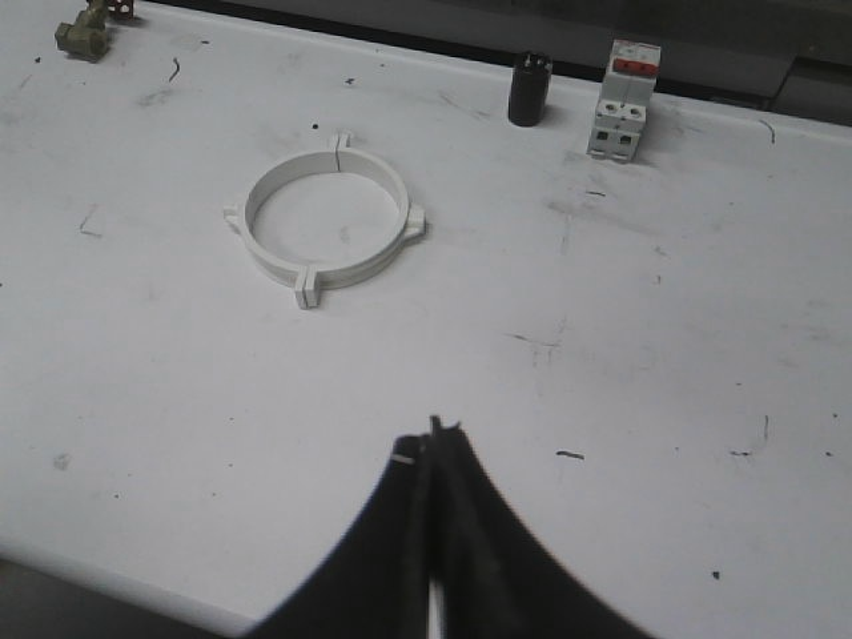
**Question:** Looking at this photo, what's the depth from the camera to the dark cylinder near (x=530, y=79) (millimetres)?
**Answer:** about 513 millimetres

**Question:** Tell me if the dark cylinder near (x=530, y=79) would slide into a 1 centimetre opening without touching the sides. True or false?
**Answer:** false

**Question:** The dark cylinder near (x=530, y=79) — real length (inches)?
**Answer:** about 2.2 inches

